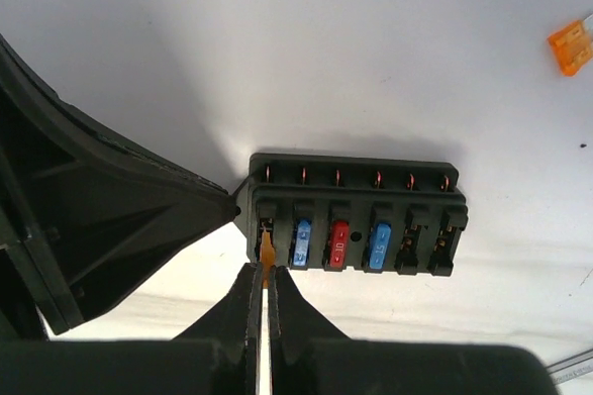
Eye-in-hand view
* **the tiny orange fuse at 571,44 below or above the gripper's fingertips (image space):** above
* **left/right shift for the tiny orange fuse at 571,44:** right by 129 mm
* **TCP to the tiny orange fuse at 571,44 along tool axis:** 80 mm
